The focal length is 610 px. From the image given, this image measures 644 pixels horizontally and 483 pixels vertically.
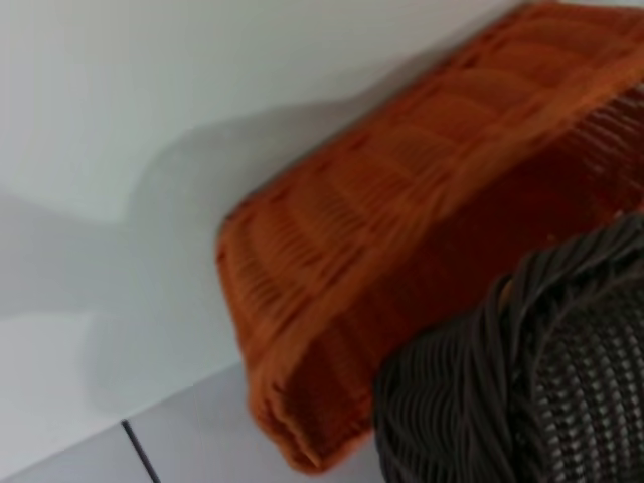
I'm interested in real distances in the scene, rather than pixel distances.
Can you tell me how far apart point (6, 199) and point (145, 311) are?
0.314 feet

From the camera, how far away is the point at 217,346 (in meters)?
0.361

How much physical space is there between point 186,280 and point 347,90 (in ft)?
0.400

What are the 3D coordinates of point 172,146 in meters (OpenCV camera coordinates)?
(-0.064, -0.039, 0.250)

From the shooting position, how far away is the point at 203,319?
33.5cm

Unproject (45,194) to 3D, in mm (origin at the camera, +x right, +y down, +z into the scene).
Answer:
(-108, -18, 235)

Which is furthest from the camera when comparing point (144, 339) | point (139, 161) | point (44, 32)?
point (144, 339)

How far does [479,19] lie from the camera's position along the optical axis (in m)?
0.303

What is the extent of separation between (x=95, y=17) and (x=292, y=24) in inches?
2.99

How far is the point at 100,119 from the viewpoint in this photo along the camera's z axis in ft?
0.740

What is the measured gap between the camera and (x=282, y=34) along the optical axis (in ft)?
0.804

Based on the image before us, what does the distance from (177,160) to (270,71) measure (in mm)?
53

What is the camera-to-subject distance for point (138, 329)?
311 mm

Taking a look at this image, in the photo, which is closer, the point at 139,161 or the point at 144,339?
the point at 139,161

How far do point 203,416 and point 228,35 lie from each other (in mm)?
247

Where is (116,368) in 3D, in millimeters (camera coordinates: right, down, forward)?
(-111, 66, 321)

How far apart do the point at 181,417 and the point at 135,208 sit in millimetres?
169

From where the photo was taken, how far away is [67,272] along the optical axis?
26.5cm

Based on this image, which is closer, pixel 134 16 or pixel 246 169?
pixel 134 16

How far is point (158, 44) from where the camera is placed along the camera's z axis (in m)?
0.220

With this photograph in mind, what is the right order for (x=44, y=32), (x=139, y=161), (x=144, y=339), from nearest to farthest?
(x=44, y=32)
(x=139, y=161)
(x=144, y=339)

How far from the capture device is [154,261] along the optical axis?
285 mm

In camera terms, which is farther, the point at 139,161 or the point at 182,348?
the point at 182,348
